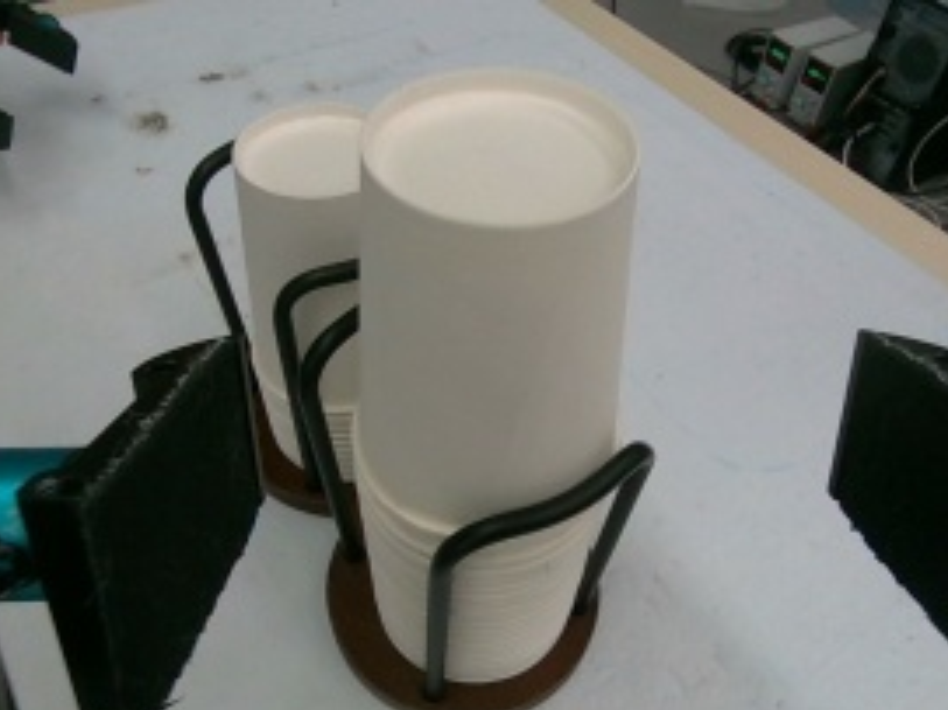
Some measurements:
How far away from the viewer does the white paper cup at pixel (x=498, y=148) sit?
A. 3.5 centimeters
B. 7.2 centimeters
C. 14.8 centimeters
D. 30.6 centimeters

C.

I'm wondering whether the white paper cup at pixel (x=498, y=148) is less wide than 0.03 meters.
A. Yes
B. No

B.

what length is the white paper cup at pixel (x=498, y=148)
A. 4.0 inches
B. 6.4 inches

A.

